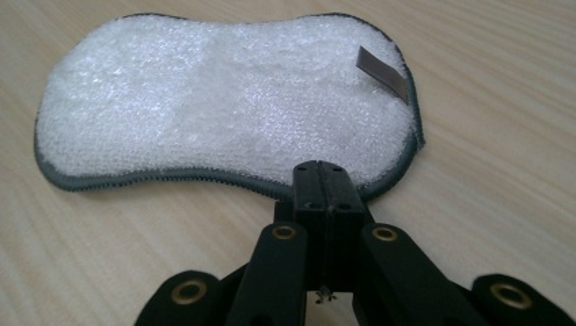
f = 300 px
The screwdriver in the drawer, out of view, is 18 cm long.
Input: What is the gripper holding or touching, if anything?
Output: Possibly the pad's edge
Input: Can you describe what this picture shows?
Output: A black gripper is in front of a white, fuzzy pad with a dark edge, which lies on a light wood-grain surface.
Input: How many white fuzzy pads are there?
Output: Just one
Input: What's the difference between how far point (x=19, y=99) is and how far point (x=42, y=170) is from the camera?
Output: Around 2.4 cm.
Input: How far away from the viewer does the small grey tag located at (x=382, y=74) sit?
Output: Around 13.7 cm.
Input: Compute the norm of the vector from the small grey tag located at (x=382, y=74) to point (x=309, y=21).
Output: Around 4.9 cm.
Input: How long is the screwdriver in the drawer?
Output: The screwdriver is 18 cm long.
